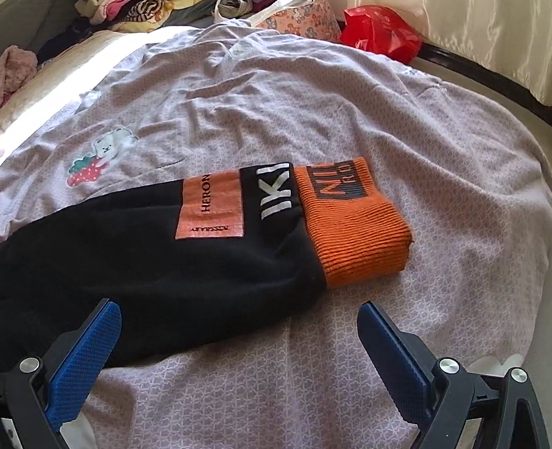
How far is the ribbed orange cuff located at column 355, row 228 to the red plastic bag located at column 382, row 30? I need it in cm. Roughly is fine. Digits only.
126

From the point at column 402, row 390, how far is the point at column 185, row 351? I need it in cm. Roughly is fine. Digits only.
10

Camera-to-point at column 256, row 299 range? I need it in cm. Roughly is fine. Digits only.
13

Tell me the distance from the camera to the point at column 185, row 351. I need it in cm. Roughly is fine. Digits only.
12

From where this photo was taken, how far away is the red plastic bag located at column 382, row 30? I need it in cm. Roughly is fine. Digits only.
99

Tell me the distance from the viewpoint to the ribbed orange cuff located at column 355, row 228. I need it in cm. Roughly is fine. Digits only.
14

